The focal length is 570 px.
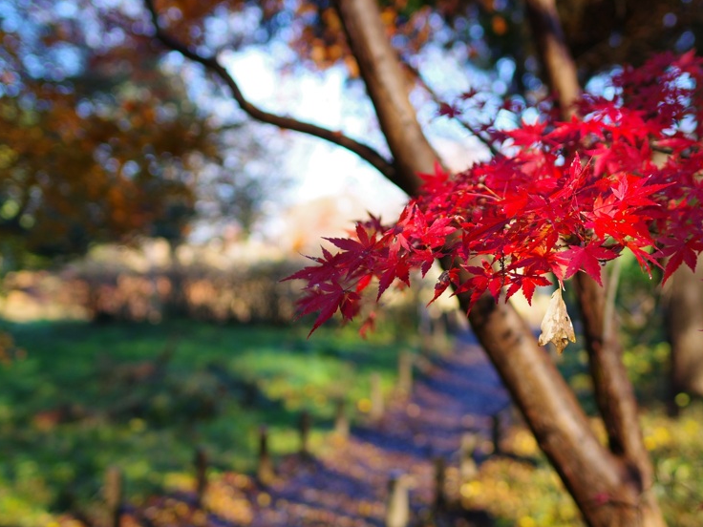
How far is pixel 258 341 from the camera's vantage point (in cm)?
1275

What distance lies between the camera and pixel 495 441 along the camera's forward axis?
660 cm

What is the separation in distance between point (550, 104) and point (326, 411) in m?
7.01

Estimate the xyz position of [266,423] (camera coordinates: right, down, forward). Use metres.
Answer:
(-1.20, 2.29, 8.42)

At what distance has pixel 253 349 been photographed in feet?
38.3

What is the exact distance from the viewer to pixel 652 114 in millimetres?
2209

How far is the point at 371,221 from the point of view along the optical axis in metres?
1.94

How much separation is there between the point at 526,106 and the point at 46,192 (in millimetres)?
5731

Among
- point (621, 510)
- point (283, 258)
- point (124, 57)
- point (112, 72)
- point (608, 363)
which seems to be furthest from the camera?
point (283, 258)

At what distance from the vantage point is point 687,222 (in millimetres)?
1543

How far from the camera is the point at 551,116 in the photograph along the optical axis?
7.82 feet

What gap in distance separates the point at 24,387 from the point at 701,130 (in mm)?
9971

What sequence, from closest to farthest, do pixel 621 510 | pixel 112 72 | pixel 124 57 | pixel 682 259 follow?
pixel 682 259 < pixel 621 510 < pixel 124 57 < pixel 112 72

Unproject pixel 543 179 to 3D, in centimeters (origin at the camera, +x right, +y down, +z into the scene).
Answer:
(51, -22, 145)

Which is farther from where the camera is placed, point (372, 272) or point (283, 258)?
point (283, 258)

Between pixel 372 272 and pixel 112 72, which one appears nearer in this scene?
pixel 372 272

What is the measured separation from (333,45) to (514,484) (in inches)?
215

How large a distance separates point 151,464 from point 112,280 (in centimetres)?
913

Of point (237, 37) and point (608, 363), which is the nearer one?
point (608, 363)

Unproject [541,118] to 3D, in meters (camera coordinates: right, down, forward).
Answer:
(0.82, -0.62, 2.36)

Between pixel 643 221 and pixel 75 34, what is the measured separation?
11.5 metres

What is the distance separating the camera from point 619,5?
6.39 metres

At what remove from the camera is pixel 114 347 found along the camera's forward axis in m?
11.6
